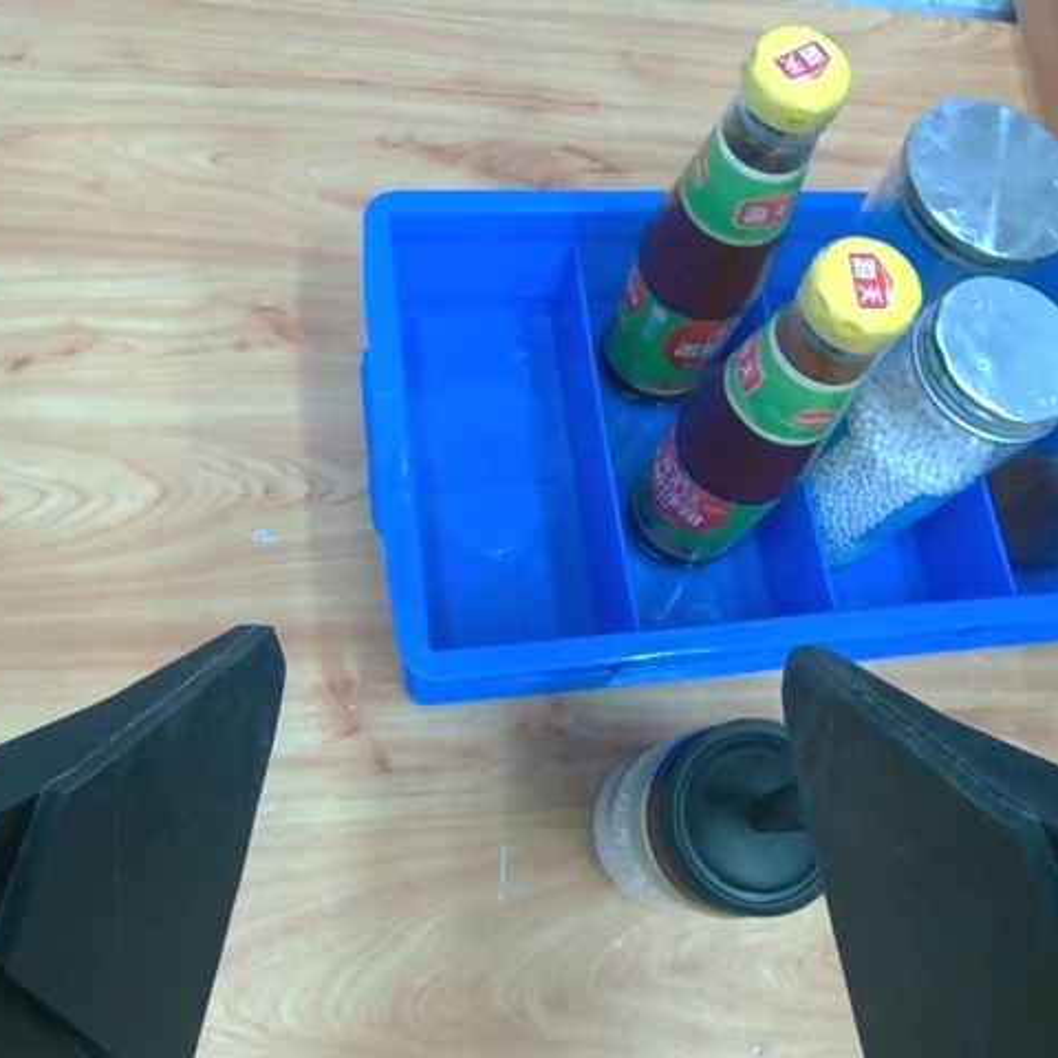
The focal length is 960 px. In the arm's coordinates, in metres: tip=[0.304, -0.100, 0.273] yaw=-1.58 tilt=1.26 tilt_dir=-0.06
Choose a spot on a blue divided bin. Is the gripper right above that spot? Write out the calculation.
Blue divided bin: at (538, 611)
Going straight down, the gripper lands at: (433, 819)
Gap right in the picture ≈ 0.040 m
Gap up in the picture ≈ 0.087 m
Picture right, in the arm's axes = (cos(yaw), sin(yaw)) = (cos(-1.58), sin(-1.58)) = (-0.009, -1.000)
Picture up, in the arm's axes = (-sin(yaw), cos(yaw)) = (1.000, -0.009)
Move = gap right × picture right + gap up × picture up = 0.040 × (-0.009, -1.000) + 0.087 × (1.000, -0.009) = (0.087, -0.041) m
Goal = tip + move = (0.304, -0.100) + (0.087, -0.041) = (0.391, -0.141) m
Distance to move = √(0.087² + (-0.041)²) = 0.096 m
Lined up (within 0.02 m)? 0.096 ≥ 0.02, so no
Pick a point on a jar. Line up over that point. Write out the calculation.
Jar: at (979, 380)
Going straight down, the gripper lands at: (433, 819)
Gap right in the picture ≈ 0.160 m
Gap up in the picture ≈ 0.126 m
Picture right, in the arm's axes = (cos(yaw), sin(yaw)) = (cos(-1.58), sin(-1.58)) = (-0.009, -1.000)
Picture up, in the arm's axes = (-sin(yaw), cos(yaw)) = (1.000, -0.009)
Move = gap right × picture right + gap up × picture up = 0.160 × (-0.009, -1.000) + 0.126 × (1.000, -0.009) = (0.125, -0.161) m
Goal = tip + move = (0.304, -0.100) + (0.125, -0.161) = (0.429, -0.261) m
Distance to move = √(0.125² + (-0.161)²) = 0.204 m
Lined up before the move (within 0.02 m)? 0.204 ≥ 0.02, so no
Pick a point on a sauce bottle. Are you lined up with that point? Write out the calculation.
Sauce bottle: at (706, 247)
Going straight down, the gripper lands at: (433, 819)
Gap right in the picture ≈ 0.080 m
Gap up in the picture ≈ 0.191 m
Picture right, in the arm's axes = (cos(yaw), sin(yaw)) = (cos(-1.58), sin(-1.58)) = (-0.009, -1.000)
Picture up, in the arm's axes = (-sin(yaw), cos(yaw)) = (1.000, -0.009)
Move = gap right × picture right + gap up × picture up = 0.080 × (-0.009, -1.000) + 0.191 × (1.000, -0.009) = (0.190, -0.082) m
Goal = tip + move = (0.304, -0.100) + (0.190, -0.082) = (0.494, -0.182) m
Distance to move = √(0.190² + (-0.082)²) = 0.207 m
Lined up (within 0.02 m)? 0.207 ≥ 0.02, so no
